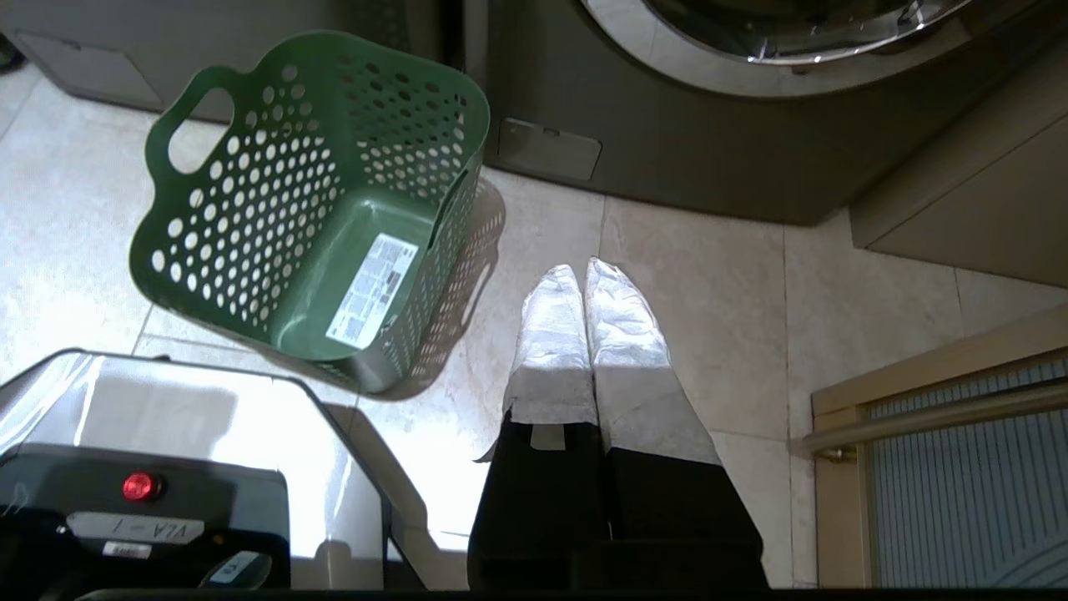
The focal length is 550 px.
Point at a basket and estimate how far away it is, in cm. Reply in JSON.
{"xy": [298, 240], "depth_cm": 81.7}
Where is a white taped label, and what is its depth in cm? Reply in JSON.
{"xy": [357, 320], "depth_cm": 85.3}
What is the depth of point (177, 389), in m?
0.55
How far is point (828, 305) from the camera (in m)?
0.94
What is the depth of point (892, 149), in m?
0.76
